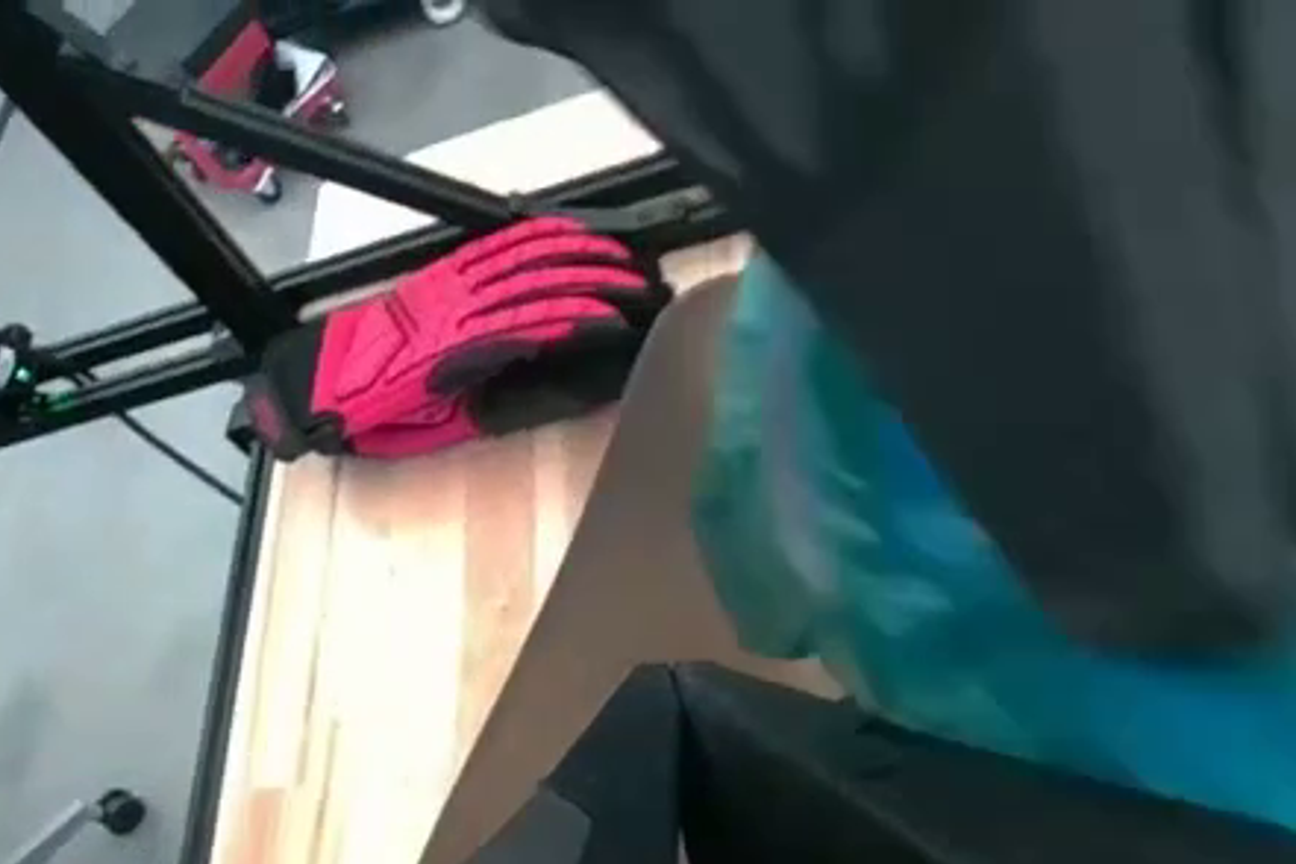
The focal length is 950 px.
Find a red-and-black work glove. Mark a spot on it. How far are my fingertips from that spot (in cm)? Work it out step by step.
Where the fingertips would meet: at (666, 696), depth ≈ 10.9 cm
Red-and-black work glove: at (492, 351), depth ≈ 51.4 cm
Ahead = object depth - fingertip depth = 51.4 - 10.9 = 40.5 cm
Right of the fingertips ≈ -5.5 cm
Down from the fingertips ≈ -11.8 cm
Straight-line distance = sqrt(ahead^2 + right^2 + down^2) = sqrt(40.5^2 + (-5.5)^2 + (-11.8)^2) = 42.5 cm
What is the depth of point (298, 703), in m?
0.53
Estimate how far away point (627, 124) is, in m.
0.68
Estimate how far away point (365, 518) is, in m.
0.58
